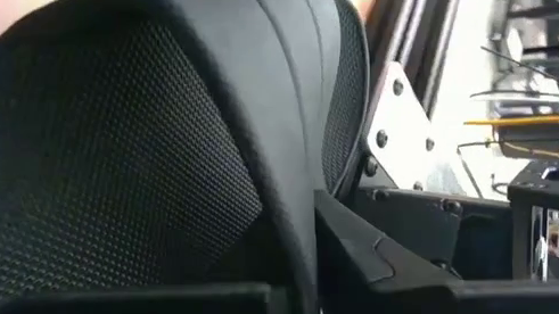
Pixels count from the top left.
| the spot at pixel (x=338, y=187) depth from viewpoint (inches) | 6.0 |
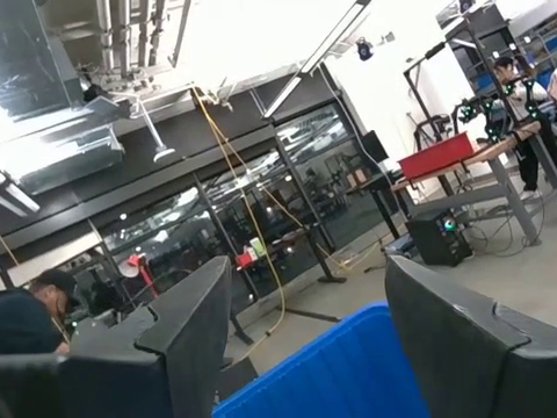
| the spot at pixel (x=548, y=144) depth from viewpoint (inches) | 133.4 |
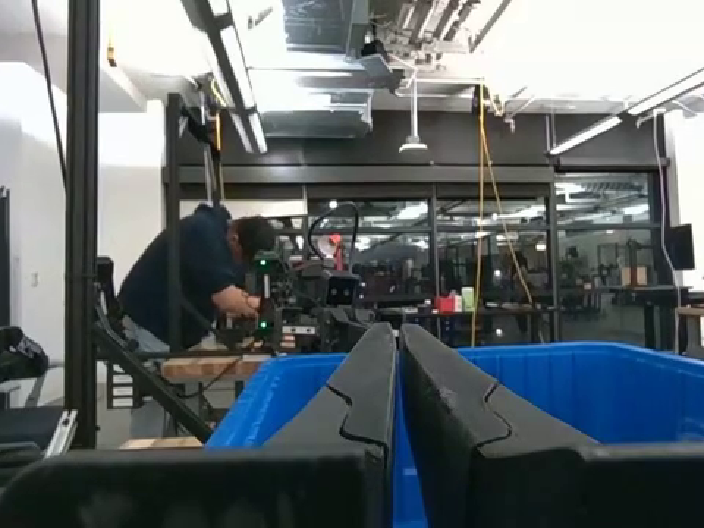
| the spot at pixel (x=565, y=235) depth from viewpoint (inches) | 198.9 |
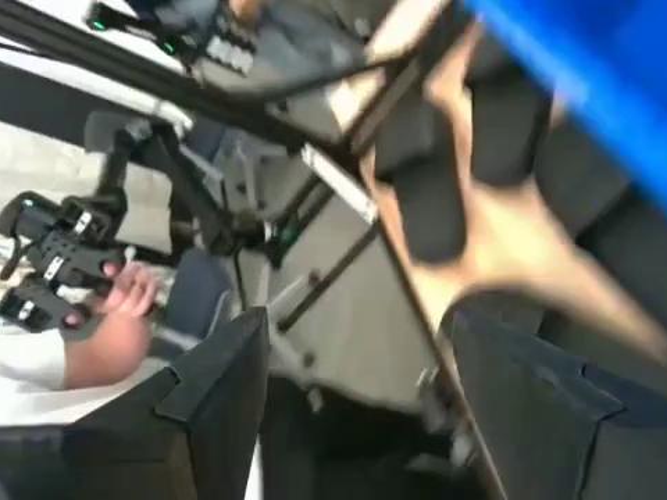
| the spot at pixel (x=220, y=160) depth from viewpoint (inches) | 98.2 |
